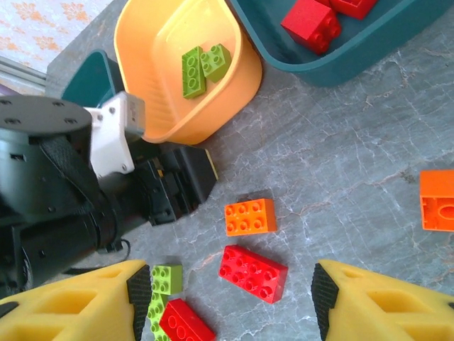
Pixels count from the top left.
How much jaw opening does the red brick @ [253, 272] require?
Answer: 4 cm
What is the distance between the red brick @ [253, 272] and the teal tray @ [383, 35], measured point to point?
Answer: 22 cm
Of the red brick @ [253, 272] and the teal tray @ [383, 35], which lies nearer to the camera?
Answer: The teal tray
